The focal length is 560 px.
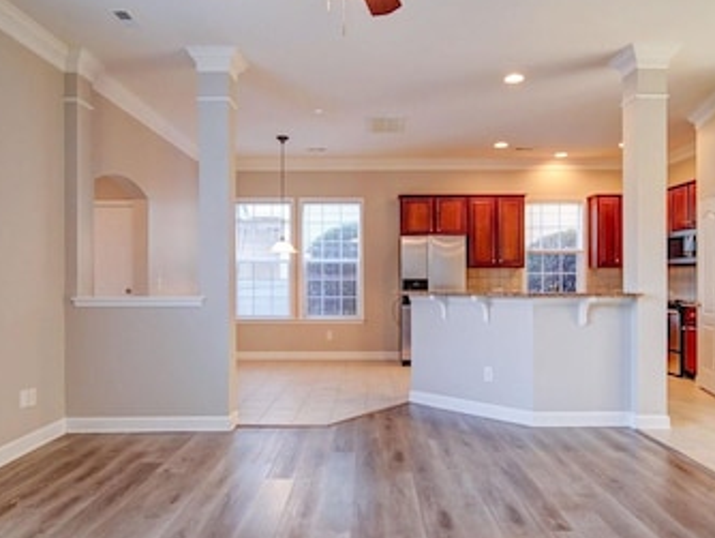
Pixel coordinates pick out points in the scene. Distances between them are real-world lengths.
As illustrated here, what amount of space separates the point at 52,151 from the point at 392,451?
3.31 m

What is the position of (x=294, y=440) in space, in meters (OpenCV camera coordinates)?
(-0.46, 1.27, 4.12)

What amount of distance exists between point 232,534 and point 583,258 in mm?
6864

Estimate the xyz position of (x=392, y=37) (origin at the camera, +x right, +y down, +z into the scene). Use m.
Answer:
(0.25, -1.62, 3.99)

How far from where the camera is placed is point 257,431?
4.34m

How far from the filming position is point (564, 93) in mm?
5186

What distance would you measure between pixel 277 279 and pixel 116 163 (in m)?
3.38

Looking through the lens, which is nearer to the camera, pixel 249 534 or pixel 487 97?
pixel 249 534

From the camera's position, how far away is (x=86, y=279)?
447 cm

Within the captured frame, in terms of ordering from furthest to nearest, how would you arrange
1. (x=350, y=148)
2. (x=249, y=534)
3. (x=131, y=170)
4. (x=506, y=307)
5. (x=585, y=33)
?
(x=350, y=148)
(x=131, y=170)
(x=506, y=307)
(x=585, y=33)
(x=249, y=534)

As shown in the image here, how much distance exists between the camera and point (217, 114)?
14.3ft

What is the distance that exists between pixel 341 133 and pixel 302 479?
4.40 m

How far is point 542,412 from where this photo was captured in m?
4.49

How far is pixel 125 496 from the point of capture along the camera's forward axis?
306cm

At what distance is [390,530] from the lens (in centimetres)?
262

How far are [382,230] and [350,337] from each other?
5.31 feet

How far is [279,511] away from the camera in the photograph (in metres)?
2.85

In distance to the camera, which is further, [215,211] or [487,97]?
[487,97]

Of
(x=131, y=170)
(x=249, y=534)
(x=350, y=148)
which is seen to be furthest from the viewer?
(x=350, y=148)

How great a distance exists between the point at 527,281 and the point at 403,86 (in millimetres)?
4124

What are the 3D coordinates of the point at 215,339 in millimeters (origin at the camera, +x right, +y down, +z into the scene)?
(-1093, 548, 4326)

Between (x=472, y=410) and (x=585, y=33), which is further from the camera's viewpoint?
(x=472, y=410)

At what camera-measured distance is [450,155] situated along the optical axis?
780cm
